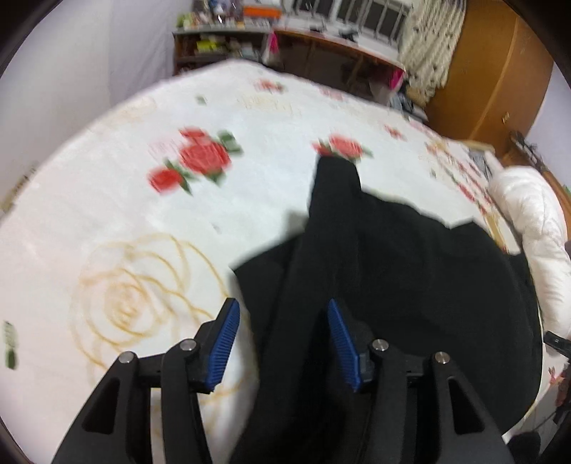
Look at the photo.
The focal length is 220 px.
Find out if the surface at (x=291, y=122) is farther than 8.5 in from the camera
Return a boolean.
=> True
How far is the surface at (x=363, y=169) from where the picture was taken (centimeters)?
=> 42 cm
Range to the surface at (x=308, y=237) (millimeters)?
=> 171 mm
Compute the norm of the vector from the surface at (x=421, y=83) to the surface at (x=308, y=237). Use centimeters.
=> 209 cm
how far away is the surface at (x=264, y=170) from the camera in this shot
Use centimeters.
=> 33 cm
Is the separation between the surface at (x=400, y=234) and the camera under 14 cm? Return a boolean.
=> False
